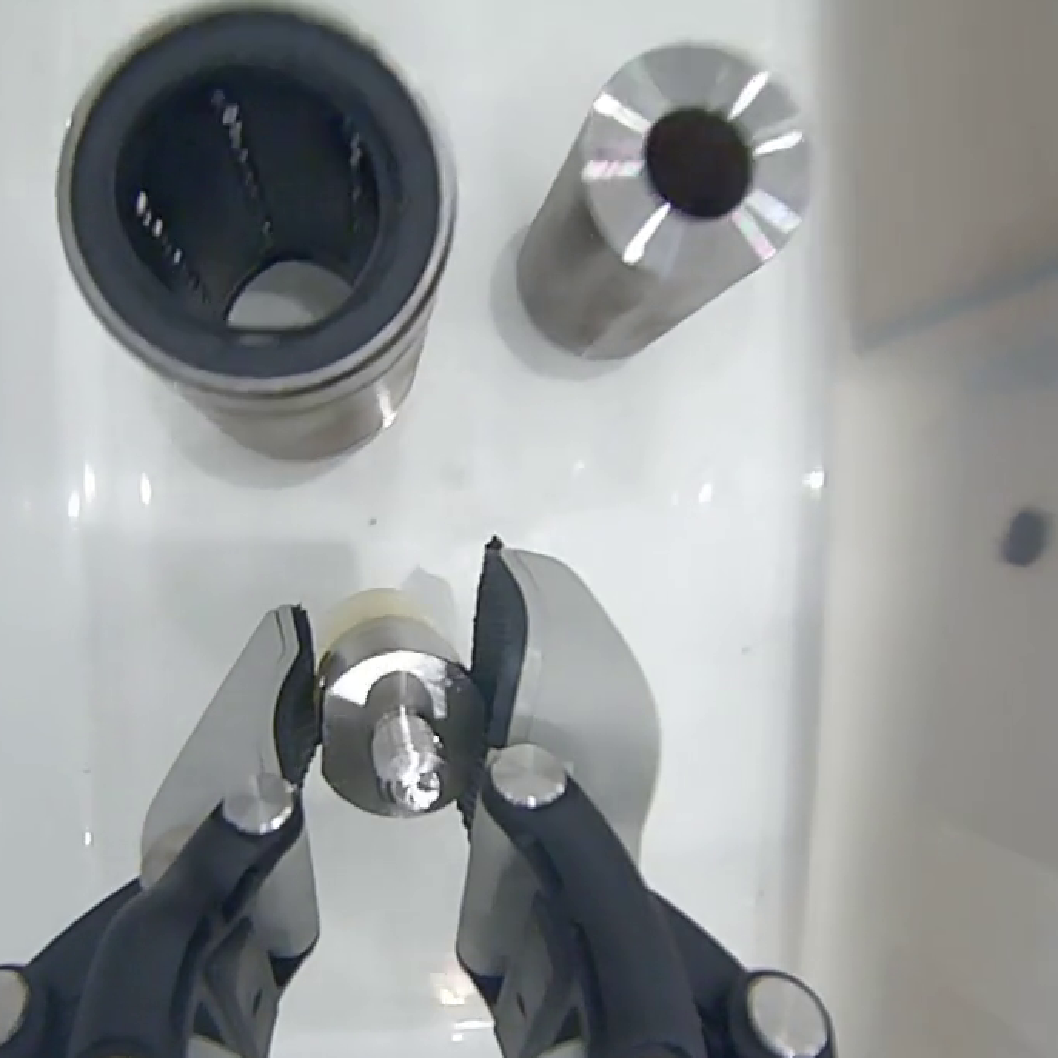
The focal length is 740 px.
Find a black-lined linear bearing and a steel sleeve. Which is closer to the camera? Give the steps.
Black-lined linear bearing: pixel (256, 247), depth ≈ 14.5 cm
Steel sleeve: pixel (661, 205), depth ≈ 11.4 cm
Compare the depths: 11.4 < 14.5
Closer: steel sleeve
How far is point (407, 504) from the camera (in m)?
0.17
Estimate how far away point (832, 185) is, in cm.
16.4
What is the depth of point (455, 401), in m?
0.17
